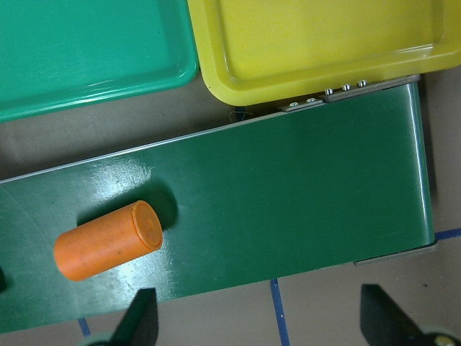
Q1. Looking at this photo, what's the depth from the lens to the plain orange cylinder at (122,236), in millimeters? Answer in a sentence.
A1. The plain orange cylinder at (122,236) is at a depth of 276 mm.

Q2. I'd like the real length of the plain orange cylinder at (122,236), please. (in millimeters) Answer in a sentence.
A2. Measured along its longest side, the plain orange cylinder at (122,236) is about 93 mm.

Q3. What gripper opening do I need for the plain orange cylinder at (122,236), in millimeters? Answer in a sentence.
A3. Side to side, the width of the plain orange cylinder at (122,236) is about 43 mm.

